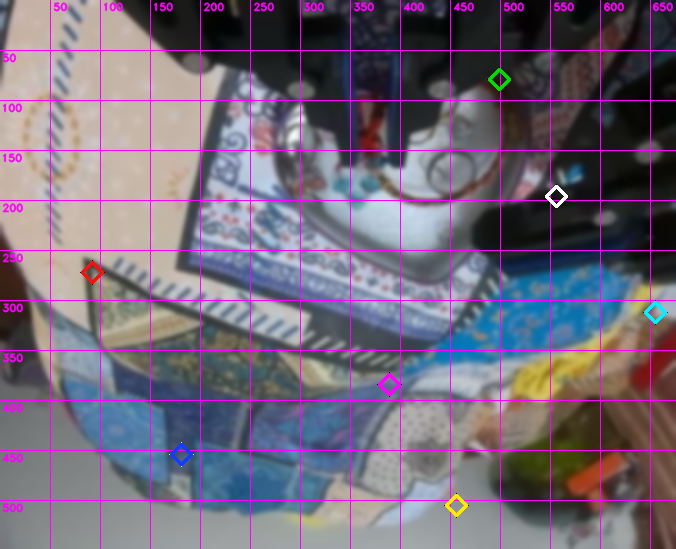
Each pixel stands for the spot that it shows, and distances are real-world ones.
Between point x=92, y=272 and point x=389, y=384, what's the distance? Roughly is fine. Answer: 0.33 m.
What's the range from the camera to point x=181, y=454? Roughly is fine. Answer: 0.50 m.
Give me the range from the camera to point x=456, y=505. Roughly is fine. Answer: 1.26 m.
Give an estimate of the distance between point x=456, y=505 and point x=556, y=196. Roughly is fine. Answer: 1.69 m.
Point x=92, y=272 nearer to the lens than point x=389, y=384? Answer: Yes.
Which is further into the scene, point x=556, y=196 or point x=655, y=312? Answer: Point x=655, y=312.
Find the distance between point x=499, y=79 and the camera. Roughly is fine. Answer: 0.10 m.
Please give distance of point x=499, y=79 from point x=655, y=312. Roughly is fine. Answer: 0.87 m.
